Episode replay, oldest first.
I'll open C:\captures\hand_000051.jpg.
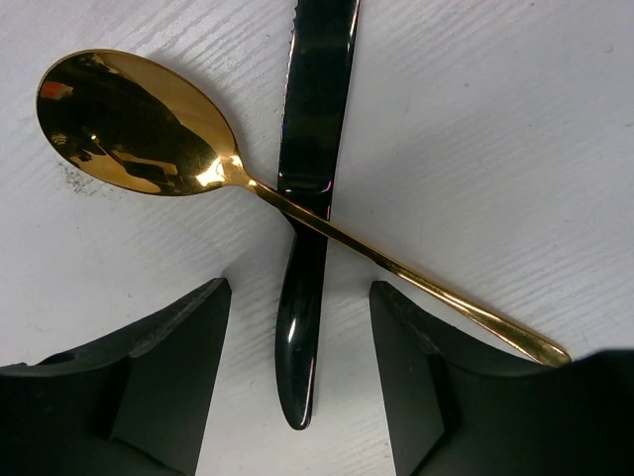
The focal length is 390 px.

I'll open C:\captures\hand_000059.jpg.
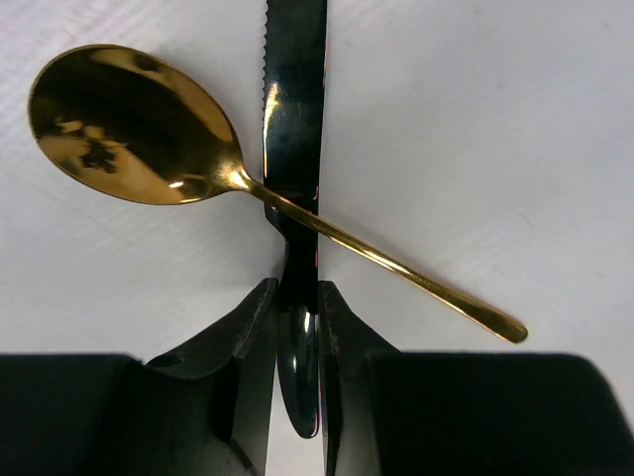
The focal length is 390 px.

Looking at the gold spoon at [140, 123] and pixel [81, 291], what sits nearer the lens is the gold spoon at [140, 123].
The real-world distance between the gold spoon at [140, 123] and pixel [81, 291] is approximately 69 mm.
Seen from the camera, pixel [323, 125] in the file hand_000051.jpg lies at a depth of 122 mm.
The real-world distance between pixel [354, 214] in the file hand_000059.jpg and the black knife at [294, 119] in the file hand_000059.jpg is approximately 41 mm.
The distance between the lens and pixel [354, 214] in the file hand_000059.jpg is 143 mm.
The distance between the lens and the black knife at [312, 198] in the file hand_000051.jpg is 132 mm.
